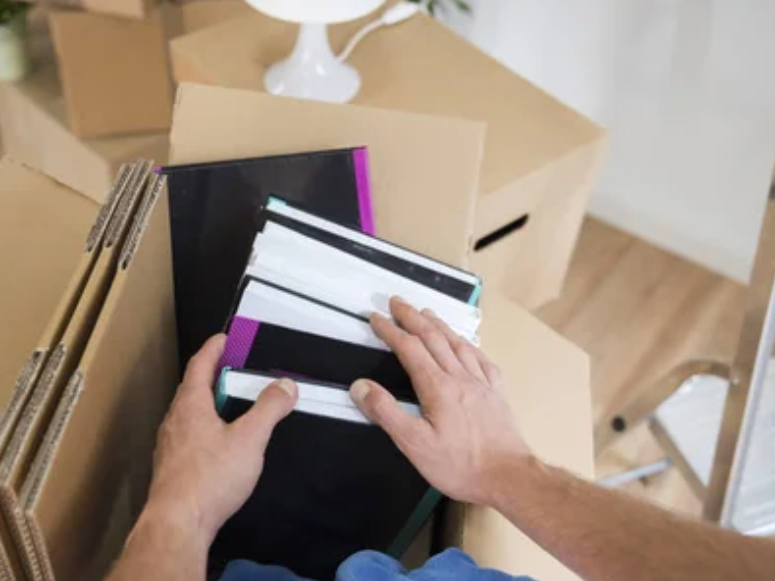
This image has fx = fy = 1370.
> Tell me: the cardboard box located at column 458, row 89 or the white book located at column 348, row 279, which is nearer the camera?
The white book
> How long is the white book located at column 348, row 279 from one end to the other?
20 cm
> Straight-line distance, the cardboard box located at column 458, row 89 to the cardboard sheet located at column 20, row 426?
92 cm
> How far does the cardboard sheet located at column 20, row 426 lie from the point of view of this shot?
95 cm
